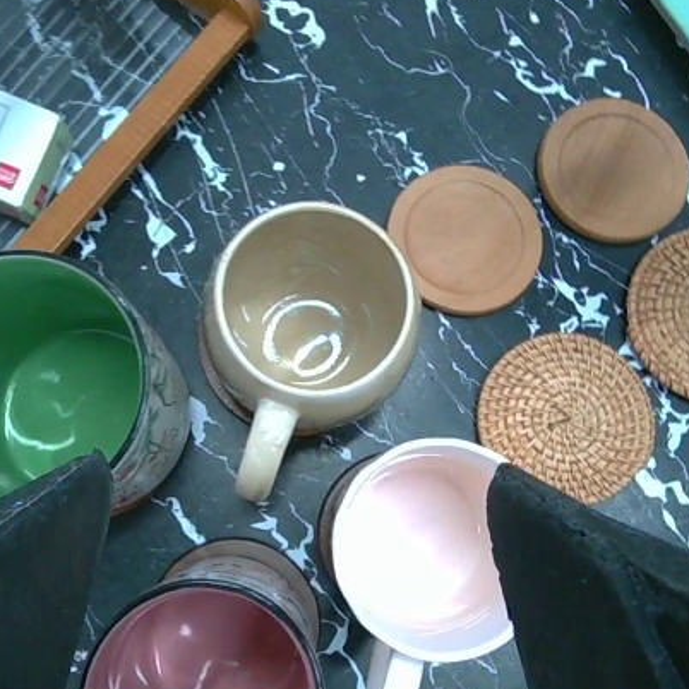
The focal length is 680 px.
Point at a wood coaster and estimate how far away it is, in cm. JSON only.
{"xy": [611, 158], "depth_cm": 39.4}
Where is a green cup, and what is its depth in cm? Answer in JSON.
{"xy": [24, 367], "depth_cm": 34.7}
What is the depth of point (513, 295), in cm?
37.9
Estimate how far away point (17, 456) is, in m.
0.342
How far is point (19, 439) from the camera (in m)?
0.345
